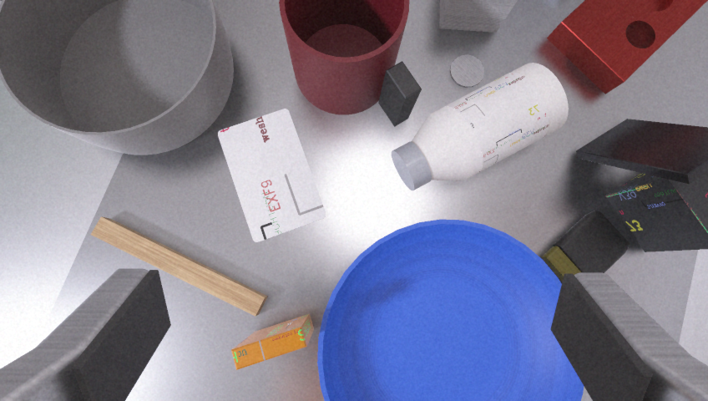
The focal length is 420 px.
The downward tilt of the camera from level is 81 deg.
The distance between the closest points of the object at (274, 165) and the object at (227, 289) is 2.9 cm.
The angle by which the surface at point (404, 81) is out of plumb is 90 deg.
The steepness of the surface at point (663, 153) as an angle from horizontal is 61 deg.
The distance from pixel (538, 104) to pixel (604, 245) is 11.1 cm.
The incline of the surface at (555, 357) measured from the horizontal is 44 deg.
